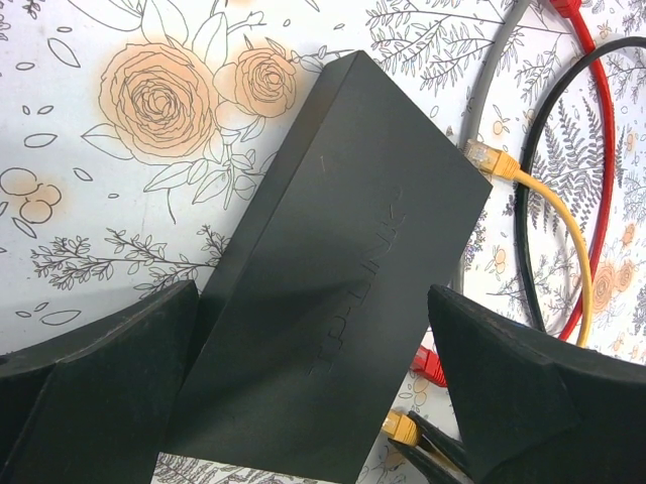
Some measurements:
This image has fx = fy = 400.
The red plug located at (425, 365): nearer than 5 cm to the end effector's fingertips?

Nope.

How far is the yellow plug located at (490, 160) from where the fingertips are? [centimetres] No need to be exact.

roughly 13 cm

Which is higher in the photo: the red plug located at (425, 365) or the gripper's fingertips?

The gripper's fingertips.

